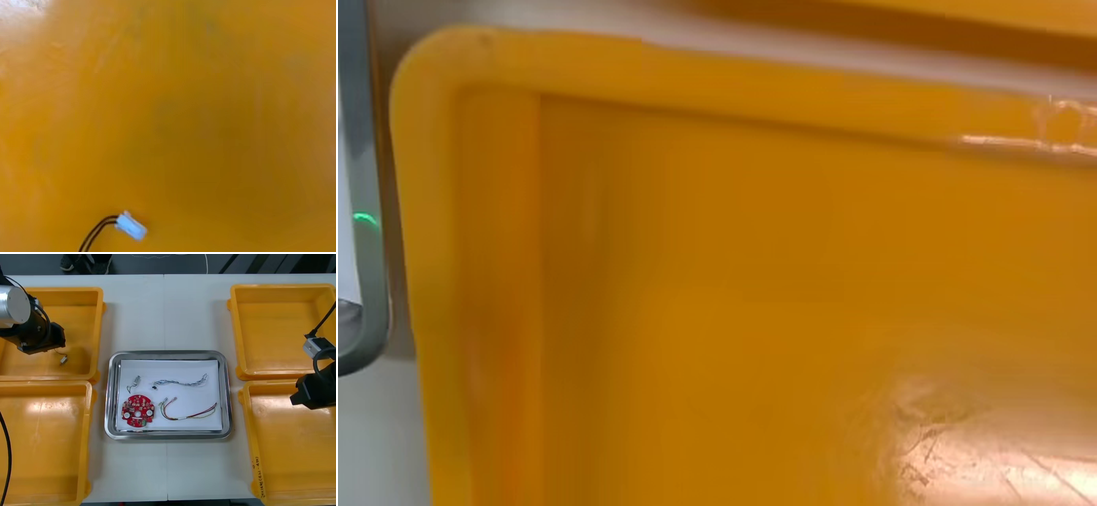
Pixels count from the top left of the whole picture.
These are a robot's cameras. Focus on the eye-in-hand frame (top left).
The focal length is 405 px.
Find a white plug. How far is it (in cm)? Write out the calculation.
Location: (129, 226)
Endpoints: (118, 217), (143, 238)
Apparent size = √((143 − 118)² + (238 − 217)²) = 33 px
Physical size ≈ 1.0 cm
Depth = focal length × physical size ÷ apparent size = 405 × 1.0 ÷ 33 = 12.3 cm
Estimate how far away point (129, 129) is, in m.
0.119
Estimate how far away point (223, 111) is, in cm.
11.8
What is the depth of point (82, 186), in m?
0.122
